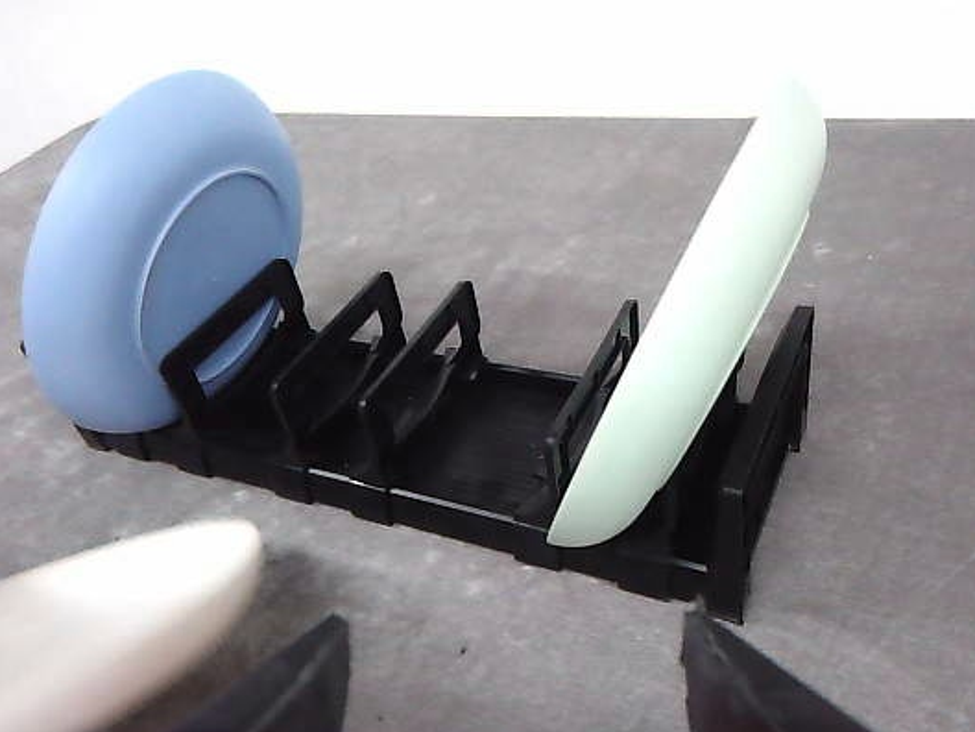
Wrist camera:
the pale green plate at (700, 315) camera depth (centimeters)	24
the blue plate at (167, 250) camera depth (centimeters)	41
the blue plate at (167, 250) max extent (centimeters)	18
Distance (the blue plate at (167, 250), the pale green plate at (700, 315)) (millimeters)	281
